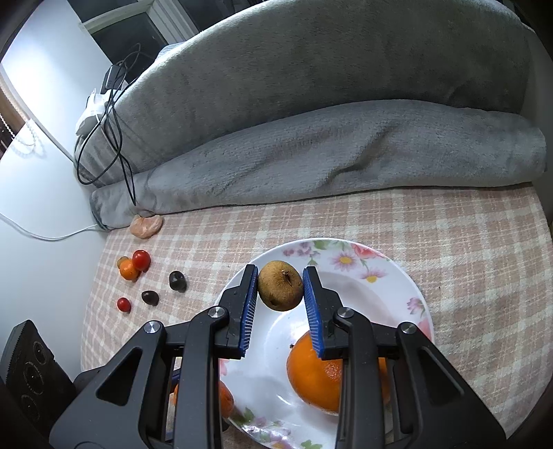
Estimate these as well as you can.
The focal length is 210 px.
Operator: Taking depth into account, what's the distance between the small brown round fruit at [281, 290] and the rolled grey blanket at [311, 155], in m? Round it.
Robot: 0.15m
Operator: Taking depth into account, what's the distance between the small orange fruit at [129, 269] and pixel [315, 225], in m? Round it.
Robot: 0.29m
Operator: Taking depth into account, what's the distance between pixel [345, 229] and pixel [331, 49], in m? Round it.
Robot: 0.17m
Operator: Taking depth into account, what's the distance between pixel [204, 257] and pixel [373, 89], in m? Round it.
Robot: 0.27m
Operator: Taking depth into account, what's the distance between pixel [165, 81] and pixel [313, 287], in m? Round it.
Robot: 0.25m
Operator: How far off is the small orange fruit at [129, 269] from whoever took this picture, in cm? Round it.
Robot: 27cm
